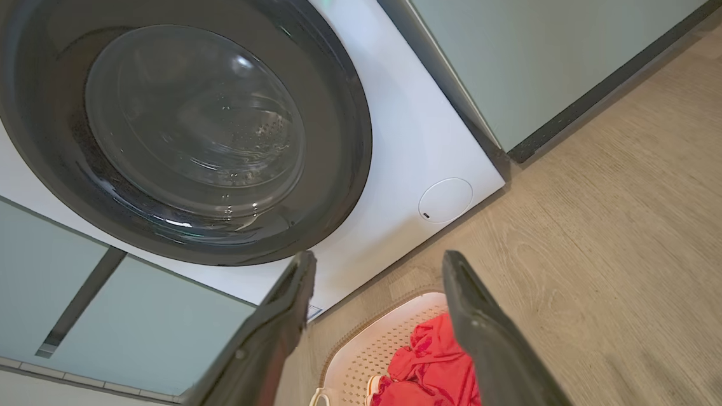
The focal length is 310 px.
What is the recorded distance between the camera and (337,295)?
76.8 centimetres

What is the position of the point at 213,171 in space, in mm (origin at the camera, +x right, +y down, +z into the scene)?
(-246, -52, 534)

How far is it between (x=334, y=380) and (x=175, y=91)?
1.659 feet

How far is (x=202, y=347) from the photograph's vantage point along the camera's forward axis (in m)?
0.845

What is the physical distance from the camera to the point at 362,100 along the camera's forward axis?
1.424 ft

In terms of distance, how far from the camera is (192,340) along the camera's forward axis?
817 mm

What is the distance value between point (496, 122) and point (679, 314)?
1.234 feet

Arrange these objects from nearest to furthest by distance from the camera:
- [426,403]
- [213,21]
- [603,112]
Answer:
[213,21], [426,403], [603,112]

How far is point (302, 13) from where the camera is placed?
366 millimetres

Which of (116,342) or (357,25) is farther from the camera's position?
(116,342)

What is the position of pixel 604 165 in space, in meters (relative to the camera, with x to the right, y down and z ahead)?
(0.431, -0.067, 0.532)

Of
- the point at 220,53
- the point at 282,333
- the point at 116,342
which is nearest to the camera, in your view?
the point at 282,333

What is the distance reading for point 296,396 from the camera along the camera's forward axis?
75.1 centimetres

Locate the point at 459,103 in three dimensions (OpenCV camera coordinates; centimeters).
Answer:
(16.3, -16.5, 51.5)

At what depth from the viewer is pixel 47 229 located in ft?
1.769

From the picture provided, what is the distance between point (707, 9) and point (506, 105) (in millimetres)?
385

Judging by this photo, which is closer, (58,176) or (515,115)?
(58,176)

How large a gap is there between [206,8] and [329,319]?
27.64 inches

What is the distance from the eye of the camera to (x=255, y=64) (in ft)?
1.382

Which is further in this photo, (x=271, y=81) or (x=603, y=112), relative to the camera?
(x=603, y=112)

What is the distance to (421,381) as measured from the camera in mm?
479

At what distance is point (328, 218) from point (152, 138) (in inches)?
11.58

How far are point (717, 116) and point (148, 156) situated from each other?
0.888 metres
